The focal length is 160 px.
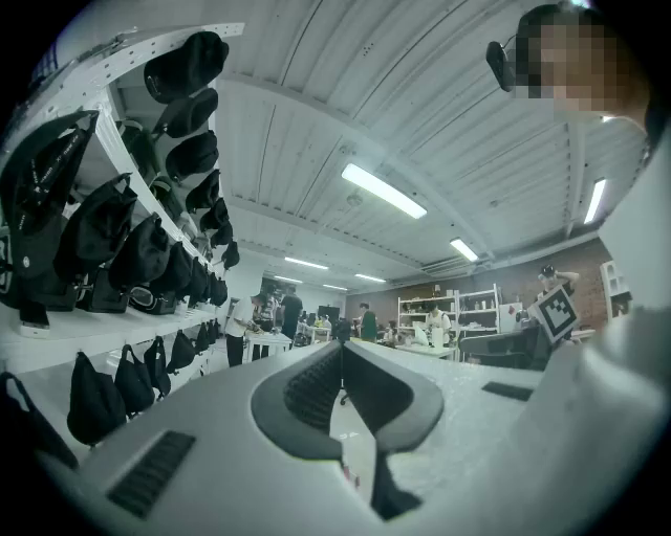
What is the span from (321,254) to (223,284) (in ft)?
10.469

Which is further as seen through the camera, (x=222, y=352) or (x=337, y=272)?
(x=337, y=272)

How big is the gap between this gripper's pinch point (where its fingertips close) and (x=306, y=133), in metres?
1.909

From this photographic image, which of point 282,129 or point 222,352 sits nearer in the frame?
point 282,129

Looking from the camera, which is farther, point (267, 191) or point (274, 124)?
point (267, 191)

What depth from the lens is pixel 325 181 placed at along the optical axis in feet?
6.540

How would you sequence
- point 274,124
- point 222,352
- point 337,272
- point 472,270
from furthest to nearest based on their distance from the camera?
1. point 337,272
2. point 472,270
3. point 222,352
4. point 274,124

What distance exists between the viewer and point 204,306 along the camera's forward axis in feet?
3.751

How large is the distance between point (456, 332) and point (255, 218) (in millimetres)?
5201

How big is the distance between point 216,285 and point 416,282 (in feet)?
16.250

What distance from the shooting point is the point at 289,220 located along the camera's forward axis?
2726mm

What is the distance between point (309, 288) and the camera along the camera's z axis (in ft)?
15.922

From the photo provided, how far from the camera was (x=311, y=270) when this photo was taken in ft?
15.780

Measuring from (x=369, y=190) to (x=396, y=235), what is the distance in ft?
5.741

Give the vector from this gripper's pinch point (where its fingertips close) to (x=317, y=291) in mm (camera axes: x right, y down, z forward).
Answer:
(-641, 822, 4792)

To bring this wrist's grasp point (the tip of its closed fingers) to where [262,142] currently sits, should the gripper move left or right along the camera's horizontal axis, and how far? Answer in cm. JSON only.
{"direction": "left", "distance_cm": 85.9}

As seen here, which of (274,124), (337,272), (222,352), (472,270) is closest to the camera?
(274,124)

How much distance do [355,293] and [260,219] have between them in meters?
3.704

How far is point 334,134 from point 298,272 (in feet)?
12.958

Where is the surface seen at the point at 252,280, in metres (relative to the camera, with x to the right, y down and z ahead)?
(-2.571, 0.493, 4.435)

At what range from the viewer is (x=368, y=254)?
4.092 metres

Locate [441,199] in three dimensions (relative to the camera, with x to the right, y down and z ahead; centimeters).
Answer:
(132.2, -81.7, 171.1)

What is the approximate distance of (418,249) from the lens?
3.561 metres

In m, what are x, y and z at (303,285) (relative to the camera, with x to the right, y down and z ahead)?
(-1.046, 0.668, 4.814)

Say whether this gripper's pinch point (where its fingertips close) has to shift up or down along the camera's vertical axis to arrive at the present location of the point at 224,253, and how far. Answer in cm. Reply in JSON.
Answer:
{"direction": "up", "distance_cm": 15.1}

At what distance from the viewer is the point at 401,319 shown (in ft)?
15.100

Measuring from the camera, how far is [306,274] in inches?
189.67
